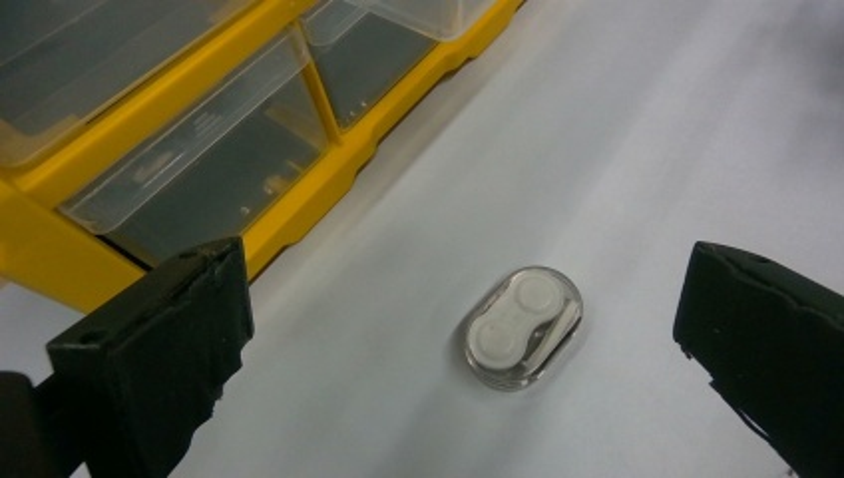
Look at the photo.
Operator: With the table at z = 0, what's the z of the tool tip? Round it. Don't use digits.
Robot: Five inches
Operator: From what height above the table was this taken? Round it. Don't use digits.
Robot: Nine inches
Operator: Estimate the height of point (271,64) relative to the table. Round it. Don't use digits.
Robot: Four inches
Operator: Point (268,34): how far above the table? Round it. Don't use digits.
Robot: Four inches
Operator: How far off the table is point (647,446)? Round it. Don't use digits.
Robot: Zero inches
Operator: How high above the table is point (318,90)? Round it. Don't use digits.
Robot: Three inches
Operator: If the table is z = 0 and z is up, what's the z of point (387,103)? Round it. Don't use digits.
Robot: One inch
